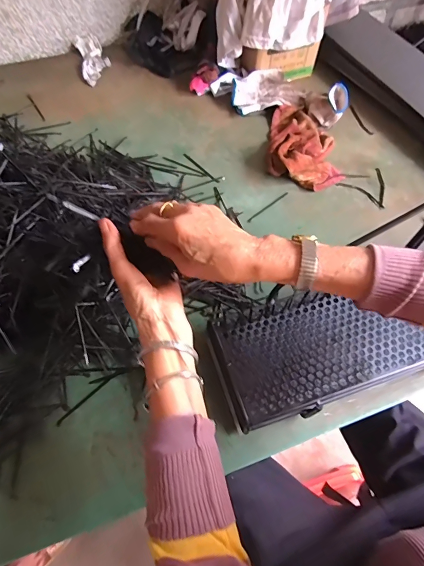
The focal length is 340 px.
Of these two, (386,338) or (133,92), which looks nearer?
(386,338)

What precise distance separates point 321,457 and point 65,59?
4.221ft

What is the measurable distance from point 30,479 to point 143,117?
727 millimetres

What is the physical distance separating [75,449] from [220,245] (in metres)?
0.350

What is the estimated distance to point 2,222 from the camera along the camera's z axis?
0.500 meters

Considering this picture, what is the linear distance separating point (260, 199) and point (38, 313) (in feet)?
1.453

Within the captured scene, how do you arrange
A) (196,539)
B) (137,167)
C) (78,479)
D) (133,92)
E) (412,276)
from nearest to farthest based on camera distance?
(196,539), (412,276), (78,479), (137,167), (133,92)

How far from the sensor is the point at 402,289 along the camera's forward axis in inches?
12.32

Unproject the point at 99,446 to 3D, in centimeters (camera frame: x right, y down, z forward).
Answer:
(-15.3, 22.2, 46.9)

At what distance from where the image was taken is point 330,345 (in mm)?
447

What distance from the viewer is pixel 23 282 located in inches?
19.44

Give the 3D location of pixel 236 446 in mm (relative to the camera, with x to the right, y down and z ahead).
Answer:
(33, 221, 467)

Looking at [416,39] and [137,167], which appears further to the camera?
[416,39]

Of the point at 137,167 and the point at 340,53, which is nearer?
the point at 137,167

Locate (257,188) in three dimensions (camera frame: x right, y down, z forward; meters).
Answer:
(0.093, -0.191, 0.694)

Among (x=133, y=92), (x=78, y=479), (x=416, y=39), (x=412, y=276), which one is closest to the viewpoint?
(x=412, y=276)

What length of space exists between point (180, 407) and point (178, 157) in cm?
56.1

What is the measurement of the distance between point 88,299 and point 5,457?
0.231 meters

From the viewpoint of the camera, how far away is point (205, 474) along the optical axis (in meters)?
0.298

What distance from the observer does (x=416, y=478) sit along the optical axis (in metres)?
0.507

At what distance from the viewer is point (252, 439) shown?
473mm

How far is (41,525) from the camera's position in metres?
0.424

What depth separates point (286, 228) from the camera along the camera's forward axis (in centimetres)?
65.7
